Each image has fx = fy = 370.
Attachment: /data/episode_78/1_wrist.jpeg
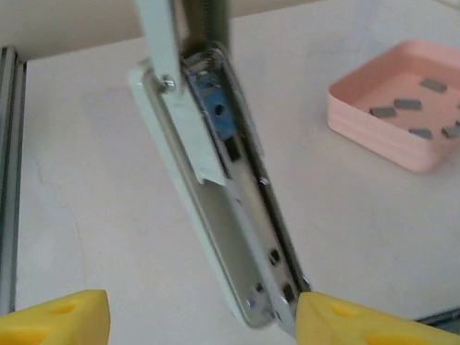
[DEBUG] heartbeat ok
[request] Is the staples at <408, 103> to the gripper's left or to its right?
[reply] Right.
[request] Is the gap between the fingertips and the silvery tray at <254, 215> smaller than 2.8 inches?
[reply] Yes.
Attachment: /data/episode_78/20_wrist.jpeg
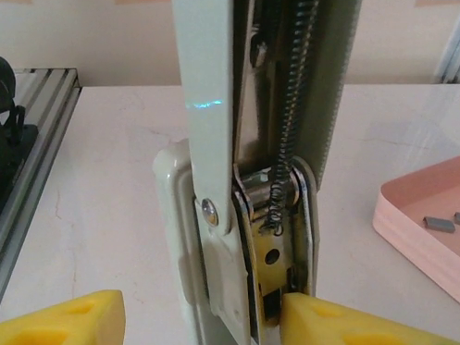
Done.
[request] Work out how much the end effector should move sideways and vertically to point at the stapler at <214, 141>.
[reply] 0.1 inches right, then 1.9 inches up.
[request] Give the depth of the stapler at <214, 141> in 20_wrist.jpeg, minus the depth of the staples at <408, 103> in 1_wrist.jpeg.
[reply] -13.7 inches.
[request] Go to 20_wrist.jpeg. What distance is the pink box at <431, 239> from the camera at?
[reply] 11.5 inches.
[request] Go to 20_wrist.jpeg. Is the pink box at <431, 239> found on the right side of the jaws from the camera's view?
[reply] Yes.
